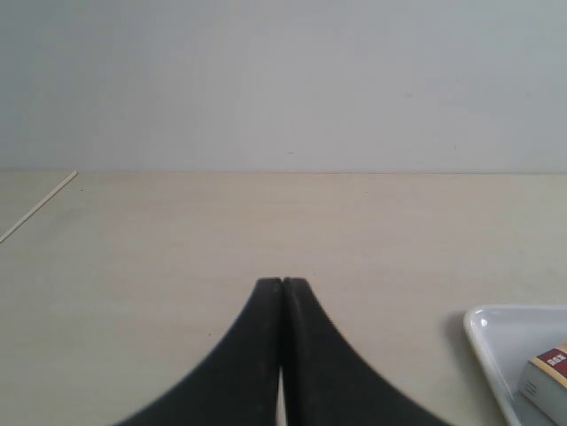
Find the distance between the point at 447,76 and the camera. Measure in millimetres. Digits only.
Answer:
595
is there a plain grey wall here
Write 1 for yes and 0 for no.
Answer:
1
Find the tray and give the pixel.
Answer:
483,342
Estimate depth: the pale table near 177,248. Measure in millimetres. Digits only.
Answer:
511
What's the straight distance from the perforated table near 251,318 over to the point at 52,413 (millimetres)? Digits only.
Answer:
Not visible
